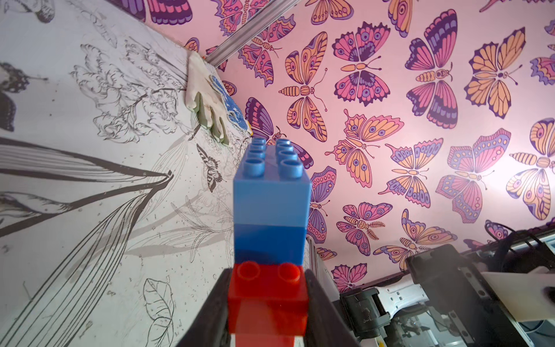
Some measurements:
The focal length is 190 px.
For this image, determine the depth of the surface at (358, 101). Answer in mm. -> around 656 mm
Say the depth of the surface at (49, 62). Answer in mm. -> around 191 mm
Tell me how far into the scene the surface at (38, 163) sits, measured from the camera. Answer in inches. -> around 5.9 in
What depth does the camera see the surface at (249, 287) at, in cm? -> around 7.7 cm
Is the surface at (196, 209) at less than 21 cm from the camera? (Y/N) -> N
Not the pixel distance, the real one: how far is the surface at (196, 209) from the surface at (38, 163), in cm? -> around 16.4 cm
